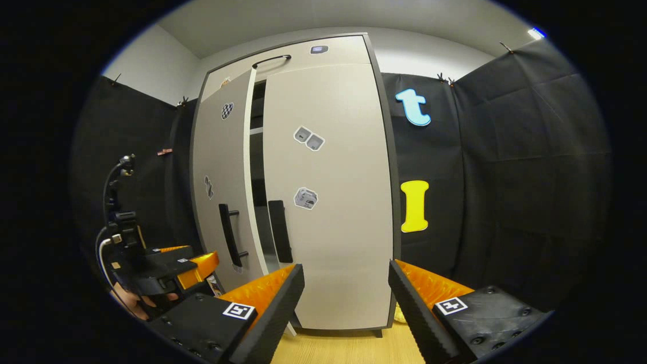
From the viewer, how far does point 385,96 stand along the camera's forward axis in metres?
0.336

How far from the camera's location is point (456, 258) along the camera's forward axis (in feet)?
2.874

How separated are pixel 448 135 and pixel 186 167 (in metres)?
1.600

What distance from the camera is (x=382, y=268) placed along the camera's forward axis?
0.337 metres

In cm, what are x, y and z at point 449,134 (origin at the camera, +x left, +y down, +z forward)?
(-73.9, -32.5, 87.9)

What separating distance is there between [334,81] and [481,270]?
124.0 cm

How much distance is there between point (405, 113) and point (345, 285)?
0.985 metres

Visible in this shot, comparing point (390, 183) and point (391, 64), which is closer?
point (390, 183)

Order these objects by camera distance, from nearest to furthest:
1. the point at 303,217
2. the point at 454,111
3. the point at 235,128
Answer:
the point at 235,128, the point at 303,217, the point at 454,111

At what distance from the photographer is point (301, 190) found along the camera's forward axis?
35.5 cm

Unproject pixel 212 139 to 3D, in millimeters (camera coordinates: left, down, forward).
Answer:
(242, -102, 338)

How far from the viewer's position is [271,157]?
362 mm

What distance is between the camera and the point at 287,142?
0.359m

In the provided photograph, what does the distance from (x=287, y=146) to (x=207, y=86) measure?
0.399 m

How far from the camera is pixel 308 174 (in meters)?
0.353

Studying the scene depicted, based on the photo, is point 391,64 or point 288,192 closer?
point 288,192

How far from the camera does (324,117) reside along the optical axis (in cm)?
35.1

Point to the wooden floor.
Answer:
(345,356)
